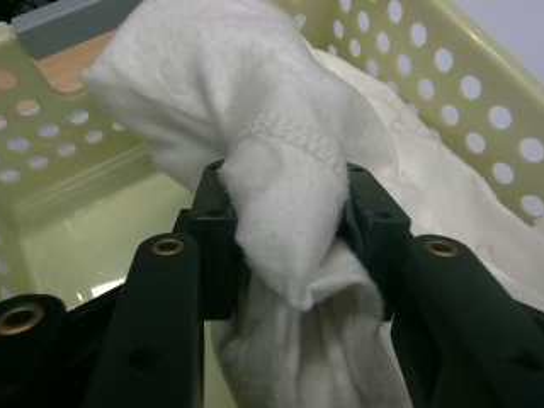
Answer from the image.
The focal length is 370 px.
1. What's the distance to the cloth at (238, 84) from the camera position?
The cloth at (238, 84) appears at a camera distance of 9.6 cm.
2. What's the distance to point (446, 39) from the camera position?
Point (446, 39) appears at a camera distance of 13.6 cm.
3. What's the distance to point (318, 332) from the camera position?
Point (318, 332) appears at a camera distance of 8.9 cm.
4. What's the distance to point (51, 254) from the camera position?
Point (51, 254) appears at a camera distance of 18.0 cm.
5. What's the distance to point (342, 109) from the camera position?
Point (342, 109) appears at a camera distance of 10.0 cm.
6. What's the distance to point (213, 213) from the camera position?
Point (213, 213) appears at a camera distance of 8.0 cm.
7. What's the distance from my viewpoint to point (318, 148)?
The estimated depth of point (318, 148) from the camera is 8.8 cm.
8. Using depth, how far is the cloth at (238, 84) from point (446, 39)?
The segment joining the cloth at (238, 84) and point (446, 39) has a length of 8.7 cm.
